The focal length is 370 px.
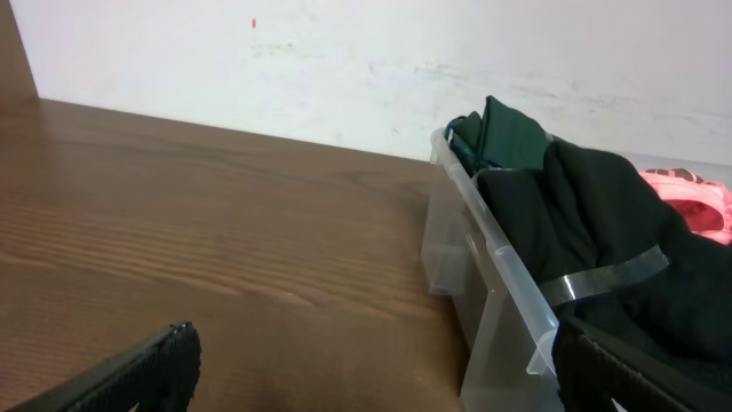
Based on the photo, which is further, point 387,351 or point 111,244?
point 111,244

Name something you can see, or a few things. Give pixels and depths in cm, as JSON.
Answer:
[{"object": "white wall", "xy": [342, 57], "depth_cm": 54.4}]

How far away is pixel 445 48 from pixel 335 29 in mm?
159

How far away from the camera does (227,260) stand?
35.3 cm

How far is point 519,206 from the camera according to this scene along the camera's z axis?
0.203m

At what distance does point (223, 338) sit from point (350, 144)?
39.8 cm

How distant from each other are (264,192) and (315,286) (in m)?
0.171

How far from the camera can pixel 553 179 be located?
0.667ft

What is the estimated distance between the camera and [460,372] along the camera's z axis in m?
0.290

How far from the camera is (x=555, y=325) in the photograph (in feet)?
0.505

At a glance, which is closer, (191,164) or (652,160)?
(191,164)

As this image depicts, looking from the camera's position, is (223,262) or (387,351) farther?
(223,262)

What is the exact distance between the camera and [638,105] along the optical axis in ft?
1.846

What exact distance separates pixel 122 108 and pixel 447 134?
55.7 centimetres

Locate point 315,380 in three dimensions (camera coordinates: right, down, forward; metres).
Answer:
(-0.038, 0.124, 0.265)

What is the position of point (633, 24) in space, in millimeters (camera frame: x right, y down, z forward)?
(365, -251, 506)

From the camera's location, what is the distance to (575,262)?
0.645ft

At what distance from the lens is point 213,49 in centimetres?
55.0
